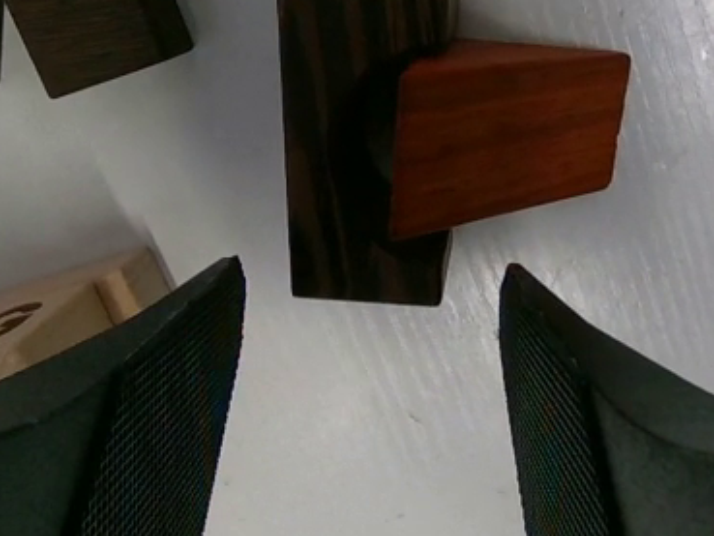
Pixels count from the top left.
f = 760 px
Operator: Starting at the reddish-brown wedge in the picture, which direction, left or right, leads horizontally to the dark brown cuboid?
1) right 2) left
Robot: 2
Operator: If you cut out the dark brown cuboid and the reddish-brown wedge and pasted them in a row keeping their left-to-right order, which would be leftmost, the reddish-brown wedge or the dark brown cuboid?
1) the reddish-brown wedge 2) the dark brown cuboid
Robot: 2
